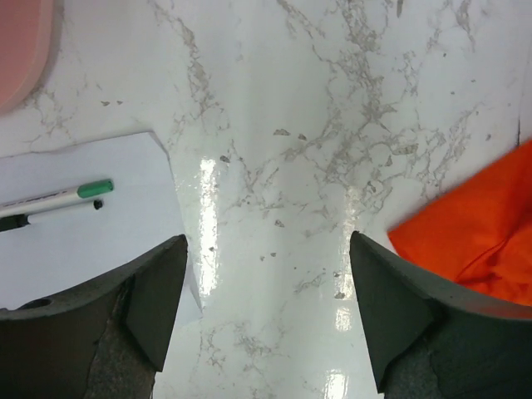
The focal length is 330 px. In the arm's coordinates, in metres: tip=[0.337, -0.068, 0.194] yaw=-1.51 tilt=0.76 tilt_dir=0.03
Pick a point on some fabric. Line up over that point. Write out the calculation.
Fabric: pixel (470, 237)
Spot straight below the gripper: (264, 198)
Offset right in the image ≈ 0.210 m
Offset up in the image ≈ -0.041 m
Image right, in the arm's axes = (cos(yaw), sin(yaw)) = (cos(-1.51), sin(-1.51)) = (0.061, -0.998)
Image up, in the arm's axes = (-sin(yaw), cos(yaw)) = (0.998, 0.061)
Move = offset right × image right + offset up × image up = 0.210 × (0.061, -0.998) + (-0.041) × (0.998, 0.061) = (-0.028, -0.212) m
New position = tip + move = (0.337, -0.068) + (-0.028, -0.212) = (0.309, -0.280) m
Distance to move = √((-0.028)² + (-0.212)²) = 0.214 m
Lined up to begin with (within 0.02 m)? 0.214 ≥ 0.02, so no
